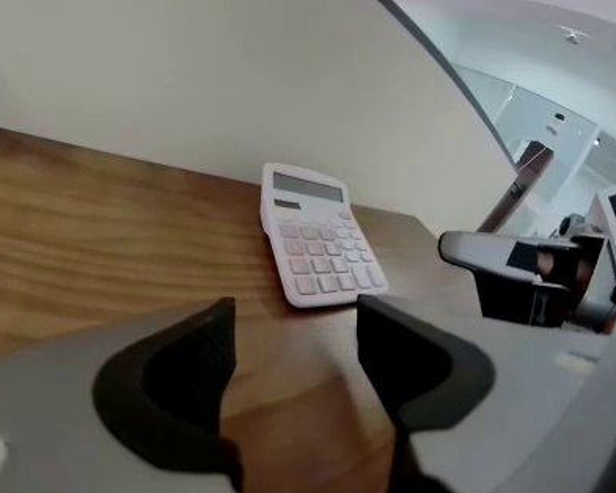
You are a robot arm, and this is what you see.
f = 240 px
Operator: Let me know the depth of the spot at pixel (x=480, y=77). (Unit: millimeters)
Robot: 2558 mm.
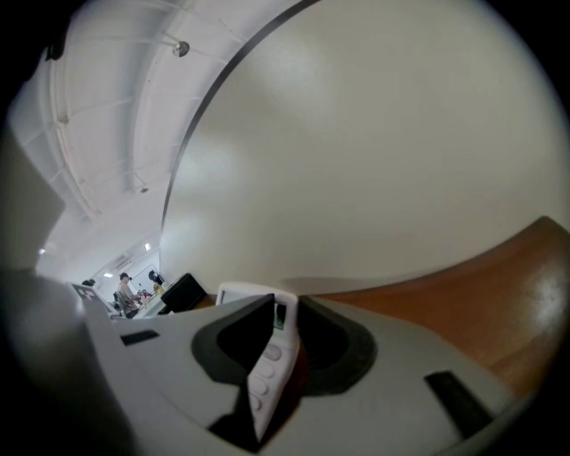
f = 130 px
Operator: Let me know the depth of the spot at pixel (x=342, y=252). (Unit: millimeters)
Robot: 111 mm.
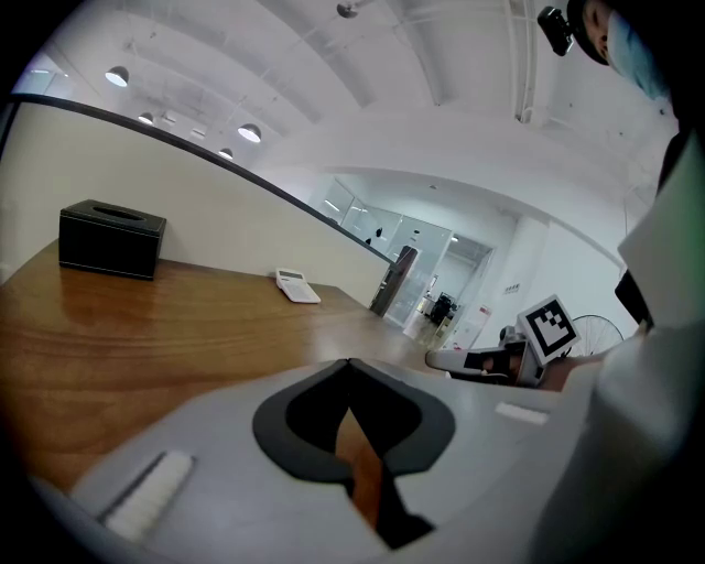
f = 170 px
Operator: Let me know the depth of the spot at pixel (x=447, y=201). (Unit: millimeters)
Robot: 3107 mm.
